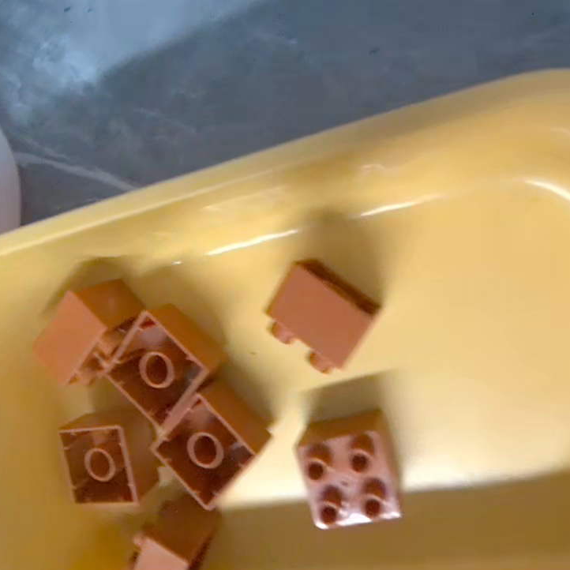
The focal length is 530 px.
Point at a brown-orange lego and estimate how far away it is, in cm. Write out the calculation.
Location: (323, 313)
Edge pixels: (279, 287), (357, 344)
Span in pixels = sqrt((357 - 279)^2 + (344 - 287)^2) = 97 px
Actual span ≈ 3.1 cm
Depth = focal length * actual span / span in pixels = 530 * 3.1 / 97 = 16.9 cm
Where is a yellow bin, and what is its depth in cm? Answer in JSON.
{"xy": [555, 220], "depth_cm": 17.5}
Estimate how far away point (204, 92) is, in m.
0.202
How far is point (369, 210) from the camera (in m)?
0.190
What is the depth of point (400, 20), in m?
0.180
